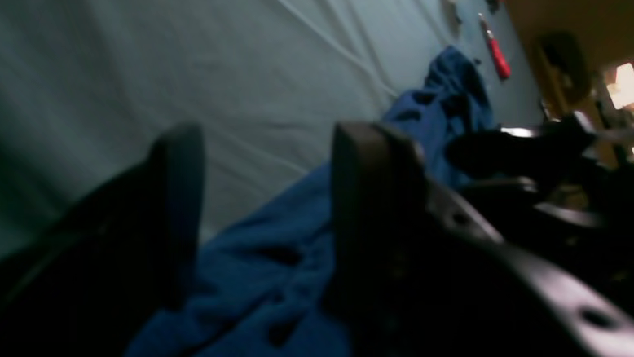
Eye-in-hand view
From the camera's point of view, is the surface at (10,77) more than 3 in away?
Yes
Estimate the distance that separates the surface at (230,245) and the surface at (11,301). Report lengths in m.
About 0.139 m
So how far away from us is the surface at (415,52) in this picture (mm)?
About 535 mm
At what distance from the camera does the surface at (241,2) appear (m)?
About 0.288 m
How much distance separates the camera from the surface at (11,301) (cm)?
About 5.6 cm
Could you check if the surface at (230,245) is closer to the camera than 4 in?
No
